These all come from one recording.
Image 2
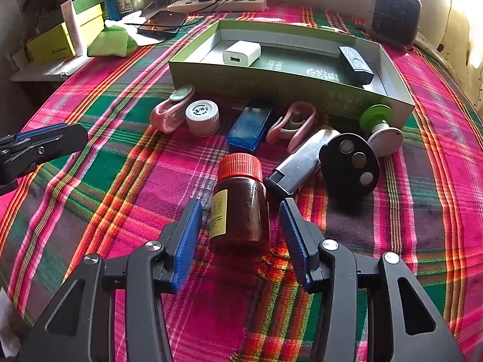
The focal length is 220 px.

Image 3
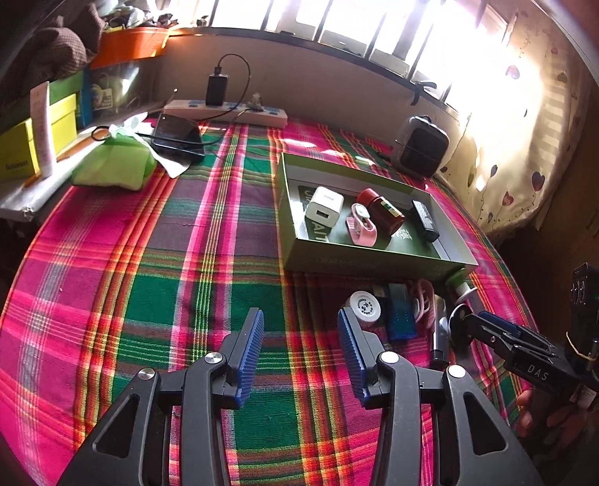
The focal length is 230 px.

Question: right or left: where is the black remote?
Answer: Right.

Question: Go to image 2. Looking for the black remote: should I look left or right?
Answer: Right.

